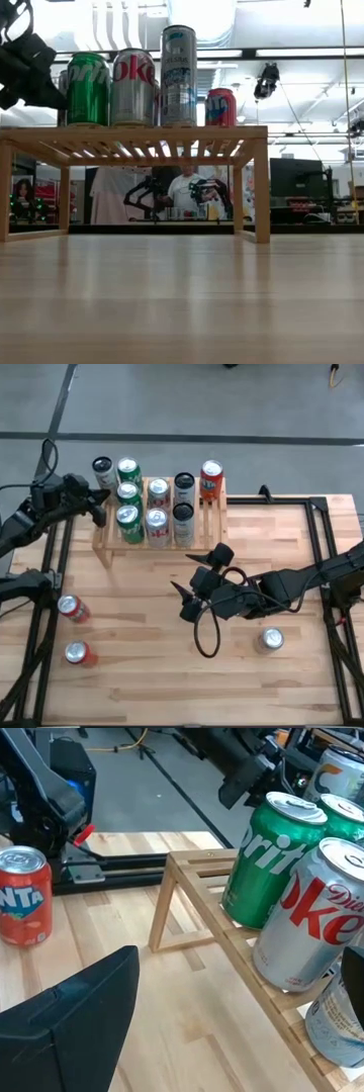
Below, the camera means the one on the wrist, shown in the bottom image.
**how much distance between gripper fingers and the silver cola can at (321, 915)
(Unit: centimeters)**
Distance is 13.1 cm.

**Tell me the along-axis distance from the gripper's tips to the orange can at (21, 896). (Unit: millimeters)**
Roughly 258 mm.

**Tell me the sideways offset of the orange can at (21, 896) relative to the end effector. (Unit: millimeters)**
236 mm to the left.

